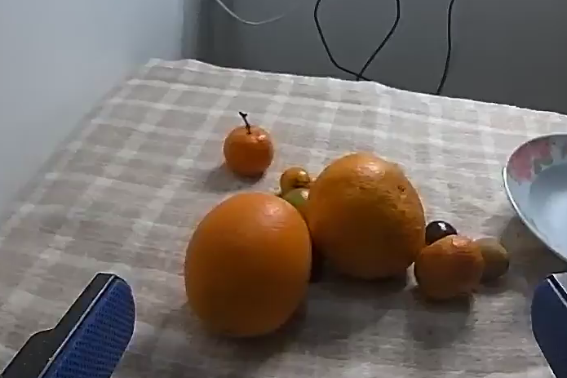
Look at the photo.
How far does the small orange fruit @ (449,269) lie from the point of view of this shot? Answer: around 261 millimetres
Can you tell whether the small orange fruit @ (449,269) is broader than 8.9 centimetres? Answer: no
